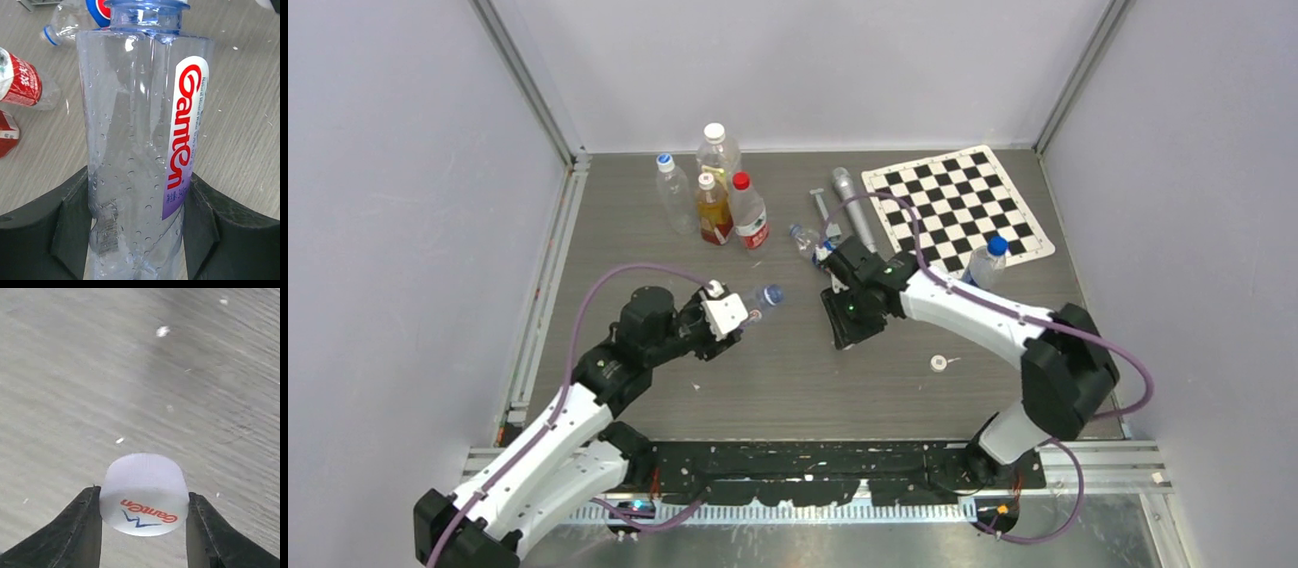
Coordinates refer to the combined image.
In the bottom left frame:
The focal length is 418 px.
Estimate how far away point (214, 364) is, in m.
0.19
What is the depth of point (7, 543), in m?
0.28
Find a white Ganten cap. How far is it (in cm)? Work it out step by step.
Location: (144, 495)
Edge pixels: (100, 495), (188, 495)
Size in the image = 188 - 100 = 88 px
Physical size ≈ 2.8 cm
Depth = focal length · physical size / size in the image = 418 · 2.8 / 88 = 13.3 cm
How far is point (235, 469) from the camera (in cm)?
21.8
